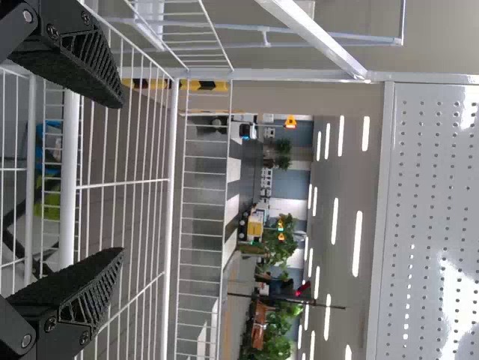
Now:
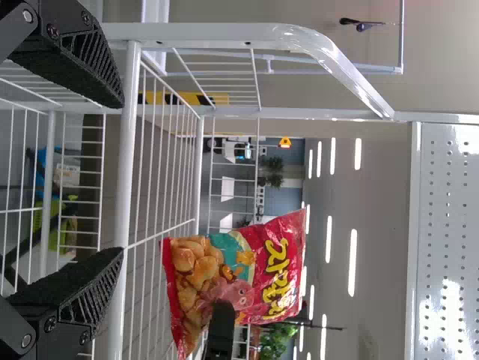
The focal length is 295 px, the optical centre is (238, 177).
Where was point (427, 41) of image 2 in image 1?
[432, 11]
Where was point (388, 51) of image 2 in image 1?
[390, 22]
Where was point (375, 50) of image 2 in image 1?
[376, 21]
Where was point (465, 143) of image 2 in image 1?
[438, 104]
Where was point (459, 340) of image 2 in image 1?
[423, 297]
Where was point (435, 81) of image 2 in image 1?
[439, 53]
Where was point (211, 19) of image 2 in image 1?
out of view
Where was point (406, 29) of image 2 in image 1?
out of view
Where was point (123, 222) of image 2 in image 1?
[69, 161]
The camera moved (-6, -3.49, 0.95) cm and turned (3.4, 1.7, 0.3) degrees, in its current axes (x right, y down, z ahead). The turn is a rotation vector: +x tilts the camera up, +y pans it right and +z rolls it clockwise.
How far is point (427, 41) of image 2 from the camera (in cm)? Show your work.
Match in image 1: (432, 11)
Lens distortion: small
With the camera's turn undone = (432, 11) rotated by (-3.4, -1.7, -0.3) degrees = (413, 35)
Disparity in x = 413 − 427 = -14 px
Pixels from centre = 413 − 238 = 175 px
Depth = (focal length × move right − pixels from centre × move ahead) / disparity = (295 × (-6) − 175 × 0.95) / (-14) = (-1770 − 166.25) / (-14) = -1936.25 / (-14) = 138.3 cm
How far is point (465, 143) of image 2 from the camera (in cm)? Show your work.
Match in image 1: (438, 104)
Lens distortion: small
With the camera's turn undone = (438, 104) rotated by (-3.4, -1.7, -0.3) degrees = (423, 123)
Disparity in x = 423 − 465 = -42 px
Pixels from centre = 423 − 238 = 185 px
Depth = (focal length × move right − pixels from centre × move ahead) / disparity = (295 × (-6) − 185 × 0.95) / (-42) = (-1770 − 175.75) / (-42) = -1945.75 / (-42) = 46.3 cm
